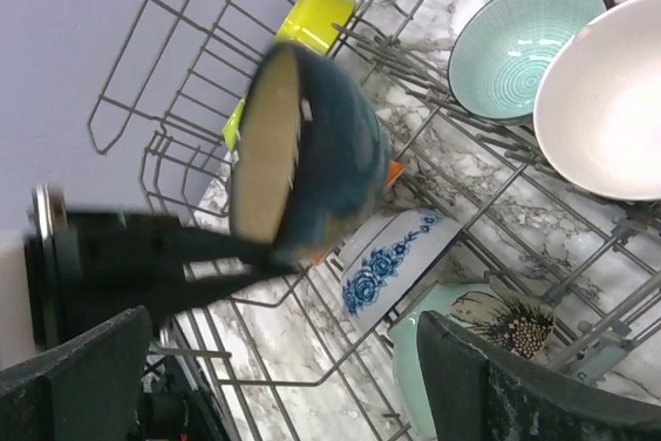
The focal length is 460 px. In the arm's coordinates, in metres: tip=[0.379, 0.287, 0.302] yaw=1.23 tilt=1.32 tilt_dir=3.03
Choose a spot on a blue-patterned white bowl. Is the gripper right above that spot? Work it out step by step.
Blue-patterned white bowl: at (406, 244)
Spot straight below the gripper: (551, 381)
Error right in the image ≈ -0.040 m
Error up in the image ≈ 0.087 m
Image right, in the arm's axes = (cos(yaw), sin(yaw)) = (cos(1.23), sin(1.23)) = (0.334, 0.942)
Image up, in the arm's axes = (-sin(yaw), cos(yaw)) = (-0.942, 0.334)
Move = error right · image right + error up · image up = -0.040 · (0.334, 0.942) + 0.087 · (-0.942, 0.334) = (-0.095, -0.009) m
Goal = tip + move = (0.379, 0.287) + (-0.095, -0.009) = (0.284, 0.278) m
Length of the move = √((-0.095)² + (-0.009)²) = 0.095 m
Lined up (within 0.02 m)? 0.095 ≥ 0.02, so no
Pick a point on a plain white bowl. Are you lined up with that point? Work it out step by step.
Plain white bowl: at (601, 116)
Spot straight below the gripper: (551, 381)
Error right in the image ≈ 0.083 m
Error up in the image ≈ 0.157 m
Image right, in the arm's axes = (cos(yaw), sin(yaw)) = (cos(1.23), sin(1.23)) = (0.334, 0.942)
Image up, in the arm's axes = (-sin(yaw), cos(yaw)) = (-0.942, 0.334)
Move = error right · image right + error up · image up = 0.083 · (0.334, 0.942) + 0.157 · (-0.942, 0.334) = (-0.120, 0.131) m
Goal = tip + move = (0.379, 0.287) + (-0.120, 0.131) = (0.259, 0.418) m
Length of the move = √((-0.120)² + 0.131²) = 0.178 m
Lined up (within 0.02 m)? 0.178 ≥ 0.02, so no
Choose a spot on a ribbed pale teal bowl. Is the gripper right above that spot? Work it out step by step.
Ribbed pale teal bowl: at (504, 51)
Spot straight below the gripper: (551, 381)
Error right in the image ≈ 0.034 m, after correcting for the viewing angle (in raw pixels, the point is left of the landing spot)
Error up in the image ≈ 0.254 m
Image right, in the arm's axes = (cos(yaw), sin(yaw)) = (cos(1.23), sin(1.23)) = (0.334, 0.942)
Image up, in the arm's axes = (-sin(yaw), cos(yaw)) = (-0.942, 0.334)
Move = error right · image right + error up · image up = 0.034 · (0.334, 0.942) + 0.254 · (-0.942, 0.334) = (-0.228, 0.117) m
Goal = tip + move = (0.379, 0.287) + (-0.228, 0.117) = (0.151, 0.404) m
Length of the move = √((-0.228)² + 0.117²) = 0.256 m
Lined up (within 0.02 m)? 0.256 ≥ 0.02, so no
